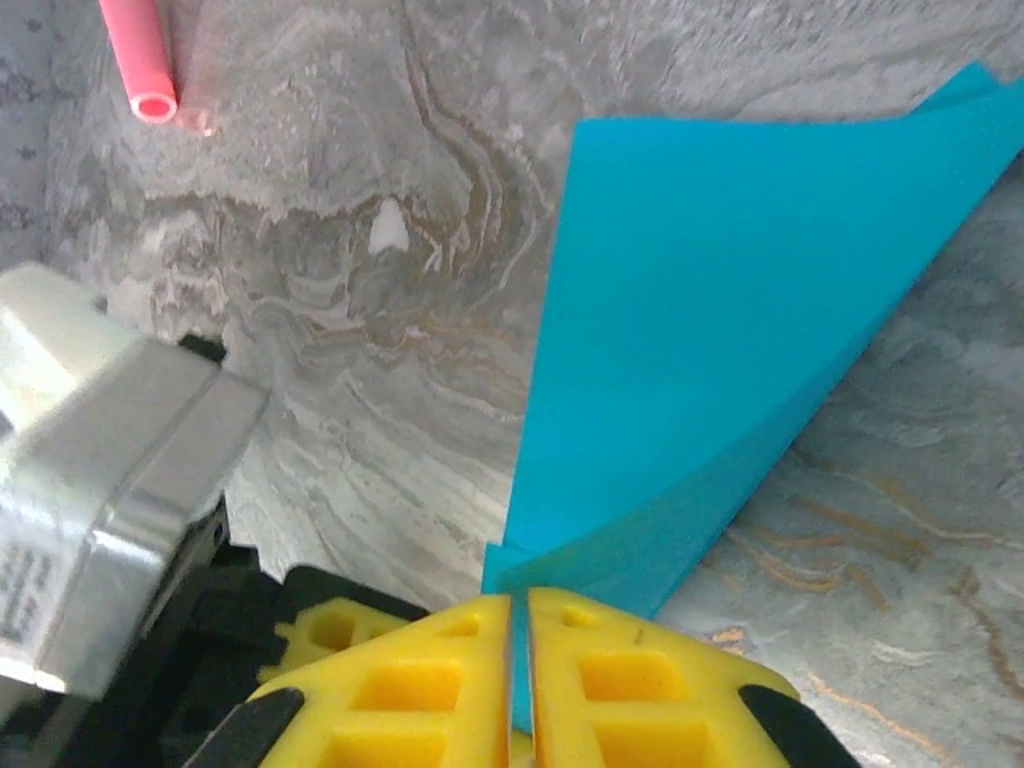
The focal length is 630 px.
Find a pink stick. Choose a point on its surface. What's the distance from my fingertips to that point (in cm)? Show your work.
Where the fingertips would meet: at (521, 621), depth ≈ 9.3 cm
Pink stick: at (148, 92), depth ≈ 32.1 cm
Ahead = object depth − fingertip depth = 32.1 − 9.3 = 22.8 cm
Right of the fingertips ≈ -19.1 cm
Down from the fingertips ≈ -18.7 cm
Total distance = √(ahead² + right² + down²) = √(22.8² + (-19.1)² + (-18.7)²) = 35.1 cm
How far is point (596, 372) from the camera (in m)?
0.14
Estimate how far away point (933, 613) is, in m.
0.10
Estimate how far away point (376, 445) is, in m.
0.20
